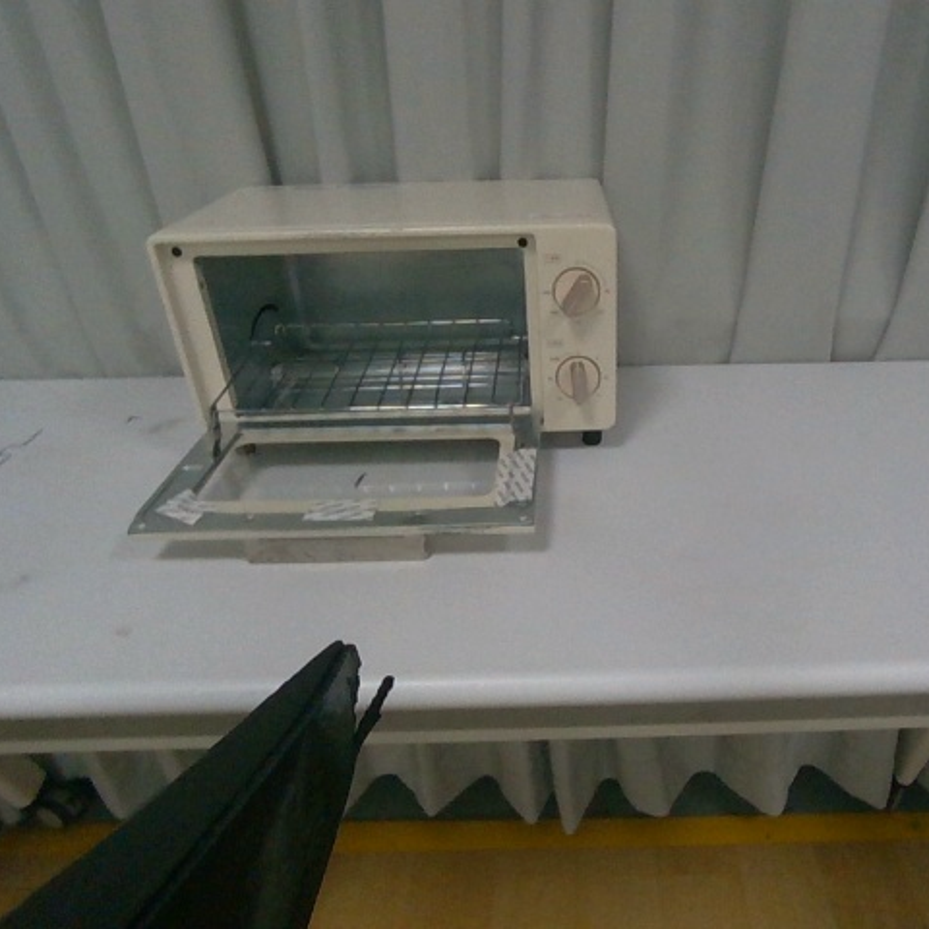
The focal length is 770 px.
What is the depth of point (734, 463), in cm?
68.0
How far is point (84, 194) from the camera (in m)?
0.731
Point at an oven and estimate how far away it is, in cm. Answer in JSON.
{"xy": [386, 339], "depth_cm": 77.9}
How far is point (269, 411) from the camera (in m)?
0.642
